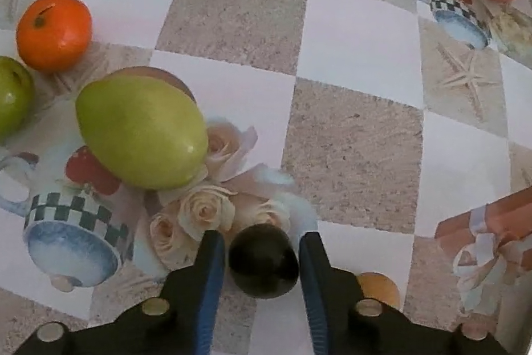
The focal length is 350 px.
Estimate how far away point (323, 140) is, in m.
0.15
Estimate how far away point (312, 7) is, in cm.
17.2
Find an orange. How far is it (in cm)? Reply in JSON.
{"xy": [56, 25], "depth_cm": 12.5}
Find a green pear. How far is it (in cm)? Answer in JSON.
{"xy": [142, 126], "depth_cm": 11.2}
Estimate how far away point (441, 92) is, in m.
0.17
